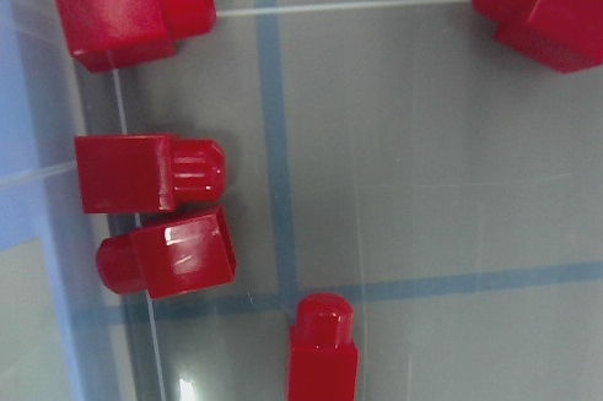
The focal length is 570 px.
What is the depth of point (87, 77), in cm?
25.5
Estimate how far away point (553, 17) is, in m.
0.229
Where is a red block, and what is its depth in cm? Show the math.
Position in the image: (322, 361)
Opposite edges: (290, 356), (358, 361)
Apparent size = sqrt((358 - 290)^2 + (361 - 356)^2) = 68 px
Actual size ≈ 3.2 cm
Depth = focal length * actual size / apparent size = 570 * 3.2 / 68 = 26.8 cm
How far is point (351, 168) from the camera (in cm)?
27.6
